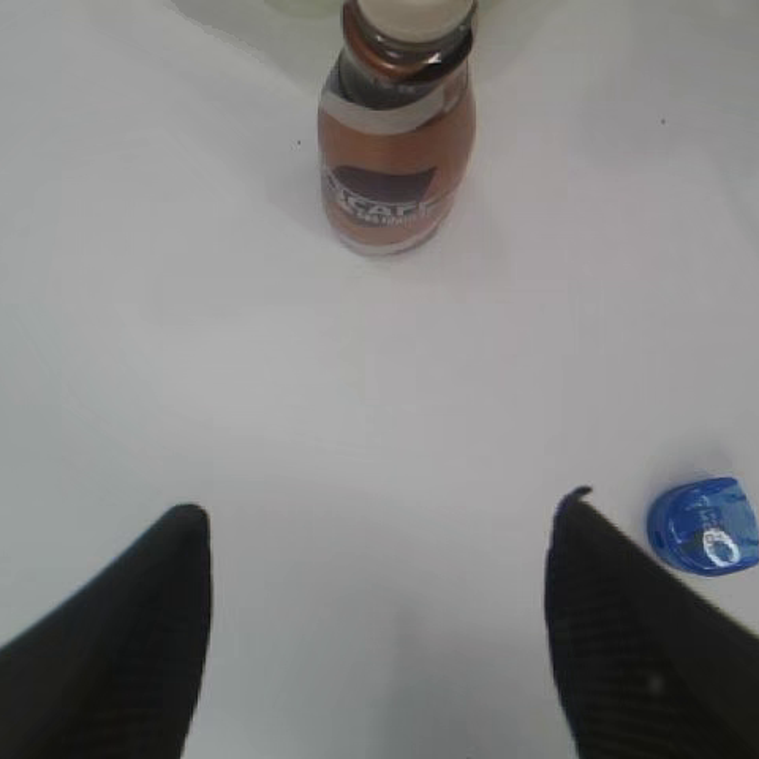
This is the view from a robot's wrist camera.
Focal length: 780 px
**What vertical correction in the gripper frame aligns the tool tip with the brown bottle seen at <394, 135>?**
Up: 0.049 meters.

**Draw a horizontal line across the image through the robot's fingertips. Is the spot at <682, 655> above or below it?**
Below.

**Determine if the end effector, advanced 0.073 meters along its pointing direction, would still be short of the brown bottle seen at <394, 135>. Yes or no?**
Yes.

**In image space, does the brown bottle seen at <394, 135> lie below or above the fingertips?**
Above.

